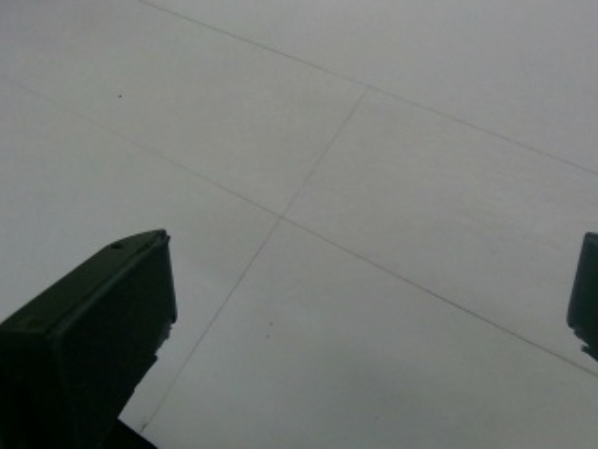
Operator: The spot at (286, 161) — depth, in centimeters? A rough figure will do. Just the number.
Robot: 21
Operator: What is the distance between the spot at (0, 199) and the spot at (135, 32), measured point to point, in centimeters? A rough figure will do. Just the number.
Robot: 13
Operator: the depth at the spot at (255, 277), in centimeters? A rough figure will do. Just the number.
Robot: 19
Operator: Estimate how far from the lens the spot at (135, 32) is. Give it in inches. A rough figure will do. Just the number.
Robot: 11
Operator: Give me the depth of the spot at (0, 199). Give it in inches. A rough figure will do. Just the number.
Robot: 9
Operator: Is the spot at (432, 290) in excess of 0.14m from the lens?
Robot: Yep.
